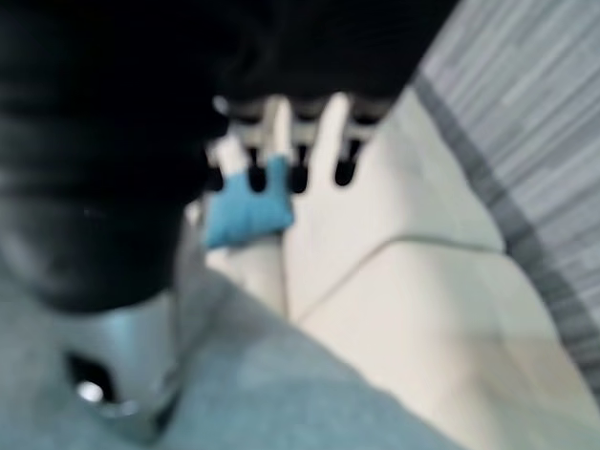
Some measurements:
(1) Estimate how far from the lens the spot at 138,398 is. Answer in centimetres. Just the number.
Solution: 9.4
(2) Estimate how far from the lens the spot at 587,182 is. Answer in centimetres. Just the number.
Solution: 51.3
(3) Estimate how far from the lens the spot at 460,71 is. Answer in centimetres. Just the number.
Solution: 75.1
(4) Estimate how far from the lens the spot at 60,360 is. Answer in centimetres. Just the number.
Solution: 10.3
(5) Estimate how far from the lens the spot at 191,333 is. Answer in centimetres. Just the number.
Solution: 12.2
(6) Estimate how far from the lens the spot at 579,97 is. Answer in centimetres. Just the number.
Solution: 53.0
(7) How far does the spot at 150,325 lie from the point of view of this shot (centimetres)? Just the number.
Solution: 8.8
